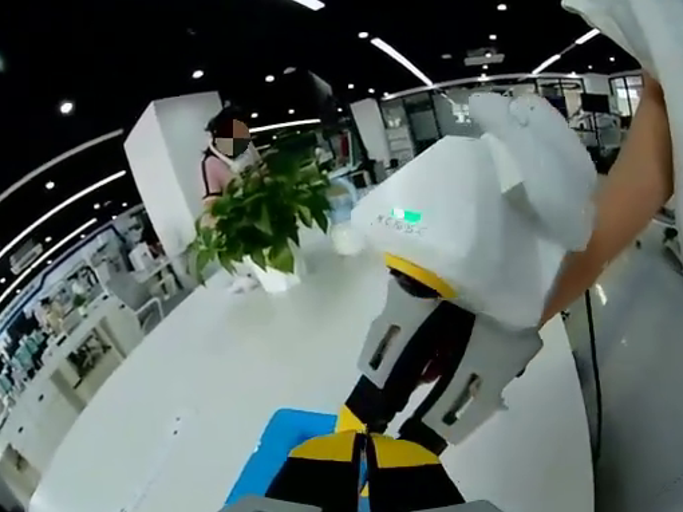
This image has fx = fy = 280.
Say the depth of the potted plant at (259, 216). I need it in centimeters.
58.1
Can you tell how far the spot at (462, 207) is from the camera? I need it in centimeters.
7.4
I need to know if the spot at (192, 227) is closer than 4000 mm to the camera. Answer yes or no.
yes
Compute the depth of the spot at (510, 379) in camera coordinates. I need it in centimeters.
9.9
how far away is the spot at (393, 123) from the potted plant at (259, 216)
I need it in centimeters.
562.9
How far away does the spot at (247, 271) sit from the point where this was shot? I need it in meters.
0.810
